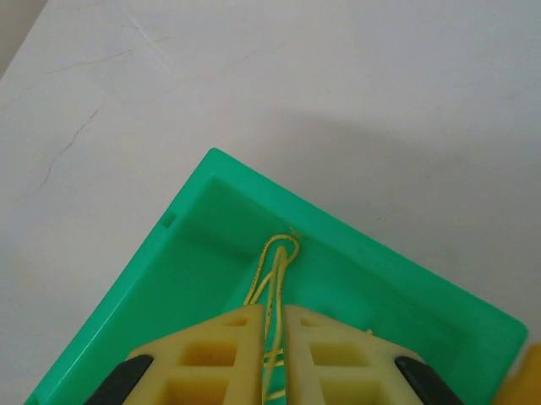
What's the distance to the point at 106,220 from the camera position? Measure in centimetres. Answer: 25.9 centimetres
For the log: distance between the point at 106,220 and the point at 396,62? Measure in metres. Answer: 0.238 metres
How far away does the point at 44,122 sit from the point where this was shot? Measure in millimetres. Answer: 340 millimetres
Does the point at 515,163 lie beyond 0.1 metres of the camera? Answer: yes
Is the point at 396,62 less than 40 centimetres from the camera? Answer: yes
